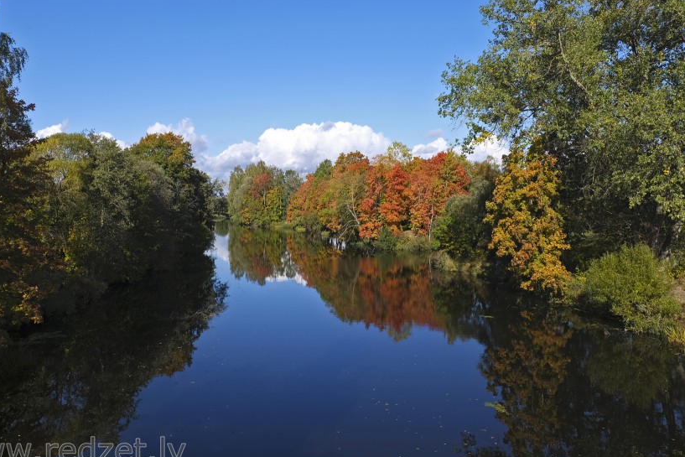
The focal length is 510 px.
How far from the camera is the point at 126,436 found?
595 inches

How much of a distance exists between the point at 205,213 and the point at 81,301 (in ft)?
143

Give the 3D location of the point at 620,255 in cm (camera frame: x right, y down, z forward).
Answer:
(1383, 132, 2524)

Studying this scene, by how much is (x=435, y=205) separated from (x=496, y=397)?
4258 cm

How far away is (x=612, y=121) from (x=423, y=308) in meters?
15.7

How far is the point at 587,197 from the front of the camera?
1124 inches

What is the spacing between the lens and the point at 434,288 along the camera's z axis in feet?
129

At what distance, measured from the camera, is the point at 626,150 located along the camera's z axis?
22.7 meters

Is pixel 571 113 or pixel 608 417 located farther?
pixel 571 113

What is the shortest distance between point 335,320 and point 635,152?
1784 cm

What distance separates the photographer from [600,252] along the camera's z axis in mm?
30236

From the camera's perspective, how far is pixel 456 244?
49.5m

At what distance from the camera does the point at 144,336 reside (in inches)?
1018

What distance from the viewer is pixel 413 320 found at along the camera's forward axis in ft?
96.7

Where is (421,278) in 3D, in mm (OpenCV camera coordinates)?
(6761, 4278, 43770)

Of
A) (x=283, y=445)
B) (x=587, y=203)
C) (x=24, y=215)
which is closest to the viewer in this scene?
(x=283, y=445)

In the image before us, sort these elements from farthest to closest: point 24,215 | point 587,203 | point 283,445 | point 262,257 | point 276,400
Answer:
point 262,257 → point 587,203 → point 24,215 → point 276,400 → point 283,445

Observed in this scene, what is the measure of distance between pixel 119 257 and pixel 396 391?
25115 millimetres

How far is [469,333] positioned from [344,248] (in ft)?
142

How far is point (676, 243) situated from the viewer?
27.2 meters

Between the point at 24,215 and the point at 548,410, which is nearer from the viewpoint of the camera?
the point at 548,410

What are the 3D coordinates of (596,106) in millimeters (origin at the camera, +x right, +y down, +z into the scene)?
(12625, -6088, 24972)

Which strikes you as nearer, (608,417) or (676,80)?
(608,417)
